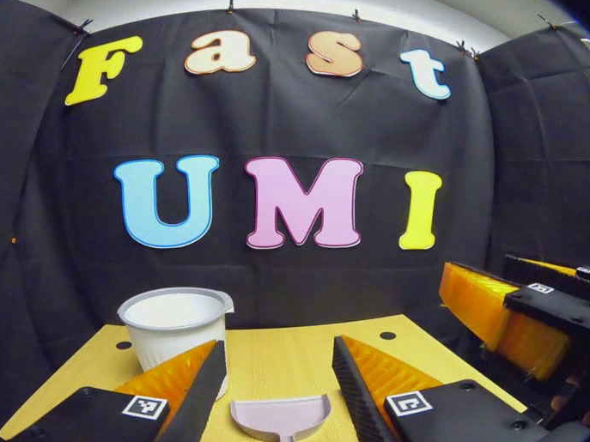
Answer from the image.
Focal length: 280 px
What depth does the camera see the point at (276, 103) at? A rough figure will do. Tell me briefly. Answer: In camera coordinates, the point at (276, 103) has a depth of 16 inches.
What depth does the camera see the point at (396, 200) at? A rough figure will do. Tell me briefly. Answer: In camera coordinates, the point at (396, 200) has a depth of 19 inches.
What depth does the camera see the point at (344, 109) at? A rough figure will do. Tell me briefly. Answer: In camera coordinates, the point at (344, 109) has a depth of 17 inches.
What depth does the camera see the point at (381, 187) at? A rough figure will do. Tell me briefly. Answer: In camera coordinates, the point at (381, 187) has a depth of 19 inches.
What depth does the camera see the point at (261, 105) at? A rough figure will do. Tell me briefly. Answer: In camera coordinates, the point at (261, 105) has a depth of 16 inches.
